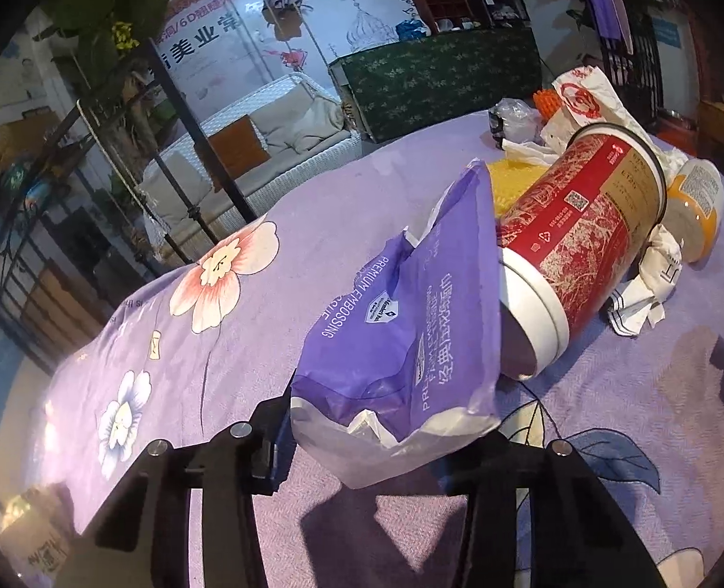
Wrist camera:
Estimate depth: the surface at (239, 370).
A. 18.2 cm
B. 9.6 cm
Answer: A
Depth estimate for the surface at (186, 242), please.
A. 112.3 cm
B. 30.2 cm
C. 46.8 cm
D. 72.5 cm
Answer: A
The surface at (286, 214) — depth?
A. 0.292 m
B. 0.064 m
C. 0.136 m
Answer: A
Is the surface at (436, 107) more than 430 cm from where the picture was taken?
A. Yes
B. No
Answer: B
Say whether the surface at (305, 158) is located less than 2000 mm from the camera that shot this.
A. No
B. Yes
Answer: B
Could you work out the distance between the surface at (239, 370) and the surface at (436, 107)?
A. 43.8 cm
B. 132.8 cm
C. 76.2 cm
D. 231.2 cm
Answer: D
